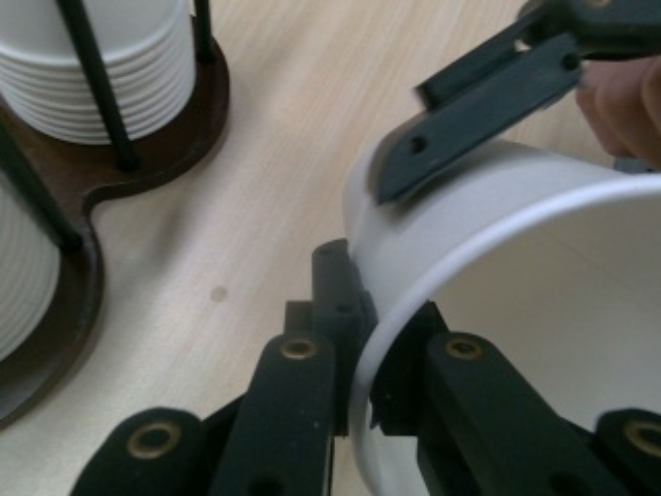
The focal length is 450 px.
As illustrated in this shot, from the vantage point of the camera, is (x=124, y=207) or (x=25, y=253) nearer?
(x=25, y=253)

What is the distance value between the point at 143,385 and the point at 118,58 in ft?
0.361

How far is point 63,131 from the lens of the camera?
6.51 inches

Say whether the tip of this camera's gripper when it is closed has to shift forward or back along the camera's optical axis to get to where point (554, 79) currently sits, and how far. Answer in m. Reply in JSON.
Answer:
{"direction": "back", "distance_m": 0.030}

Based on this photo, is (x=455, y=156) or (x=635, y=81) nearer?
(x=455, y=156)

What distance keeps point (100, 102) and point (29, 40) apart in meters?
0.025

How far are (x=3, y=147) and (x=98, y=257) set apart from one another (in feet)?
0.215

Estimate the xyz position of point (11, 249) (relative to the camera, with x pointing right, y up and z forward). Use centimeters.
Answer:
(-8.8, 0.0, 11.9)

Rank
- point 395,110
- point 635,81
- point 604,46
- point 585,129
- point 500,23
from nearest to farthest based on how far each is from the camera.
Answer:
point 604,46 → point 635,81 → point 395,110 → point 585,129 → point 500,23

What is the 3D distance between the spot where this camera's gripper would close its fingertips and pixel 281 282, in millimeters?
71

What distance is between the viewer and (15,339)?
137 millimetres

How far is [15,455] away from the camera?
13.9 cm

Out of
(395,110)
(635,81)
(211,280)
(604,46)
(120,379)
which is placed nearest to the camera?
(604,46)

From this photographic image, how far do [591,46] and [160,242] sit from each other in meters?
0.152

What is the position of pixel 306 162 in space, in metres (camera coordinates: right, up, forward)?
(-0.011, 0.039, 0.204)

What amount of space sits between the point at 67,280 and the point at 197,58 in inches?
4.39

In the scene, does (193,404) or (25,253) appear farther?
(193,404)

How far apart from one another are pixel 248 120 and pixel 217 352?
10.6 cm

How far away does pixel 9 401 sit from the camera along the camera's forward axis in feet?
0.444

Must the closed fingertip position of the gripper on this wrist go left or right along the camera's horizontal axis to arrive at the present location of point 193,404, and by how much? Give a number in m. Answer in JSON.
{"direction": "left", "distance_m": 0.053}

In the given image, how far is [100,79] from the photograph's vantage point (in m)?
0.131

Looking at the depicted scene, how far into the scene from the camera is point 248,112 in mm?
208

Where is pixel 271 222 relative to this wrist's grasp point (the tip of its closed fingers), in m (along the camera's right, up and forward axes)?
(-0.030, 0.019, 0.075)

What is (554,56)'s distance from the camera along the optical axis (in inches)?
3.26

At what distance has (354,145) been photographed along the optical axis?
0.699 feet

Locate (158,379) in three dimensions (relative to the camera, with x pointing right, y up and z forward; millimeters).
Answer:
(-61, -47, 157)

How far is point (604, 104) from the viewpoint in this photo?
0.137m
